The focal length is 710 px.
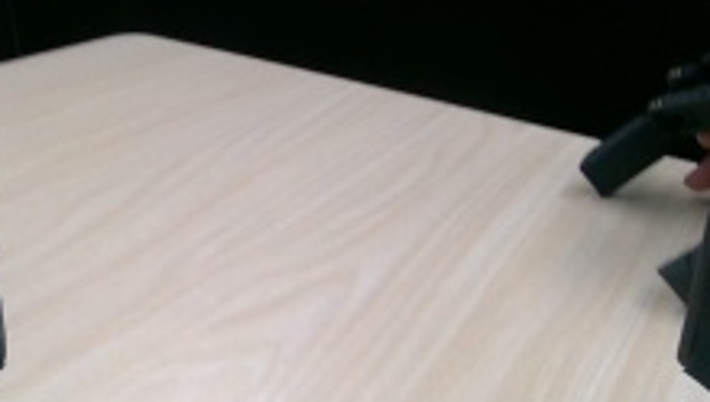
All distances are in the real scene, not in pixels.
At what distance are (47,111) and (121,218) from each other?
159mm

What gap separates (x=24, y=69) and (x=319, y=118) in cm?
23.6

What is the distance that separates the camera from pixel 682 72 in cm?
35.7

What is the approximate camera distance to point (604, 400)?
23.3 cm

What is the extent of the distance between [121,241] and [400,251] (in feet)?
0.391

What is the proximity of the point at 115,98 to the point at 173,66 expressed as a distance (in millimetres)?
81

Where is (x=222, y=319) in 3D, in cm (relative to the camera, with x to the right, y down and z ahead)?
(-4.8, 4.3, 25.2)

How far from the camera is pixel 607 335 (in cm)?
26.4

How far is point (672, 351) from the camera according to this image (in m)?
0.258

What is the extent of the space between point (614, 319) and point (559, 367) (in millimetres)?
41

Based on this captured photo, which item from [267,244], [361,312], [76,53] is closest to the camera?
[361,312]

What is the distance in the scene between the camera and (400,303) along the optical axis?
0.271 meters

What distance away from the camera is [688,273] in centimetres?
27.0

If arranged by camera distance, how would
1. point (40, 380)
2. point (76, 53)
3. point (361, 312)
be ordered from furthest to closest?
point (76, 53)
point (361, 312)
point (40, 380)

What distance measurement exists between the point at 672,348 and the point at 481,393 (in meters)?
0.077

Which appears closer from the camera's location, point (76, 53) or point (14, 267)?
point (14, 267)

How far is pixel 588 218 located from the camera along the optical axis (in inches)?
13.54

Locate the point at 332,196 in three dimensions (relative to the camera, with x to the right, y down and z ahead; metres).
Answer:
(-0.012, -0.003, 0.345)

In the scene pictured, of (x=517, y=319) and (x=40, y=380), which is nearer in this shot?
(x=40, y=380)

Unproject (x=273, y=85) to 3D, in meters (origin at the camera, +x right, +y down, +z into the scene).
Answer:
(-0.058, -0.081, 0.492)

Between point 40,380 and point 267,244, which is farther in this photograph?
point 267,244

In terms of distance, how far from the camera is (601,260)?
310mm

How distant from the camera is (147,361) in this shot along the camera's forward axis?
0.229m
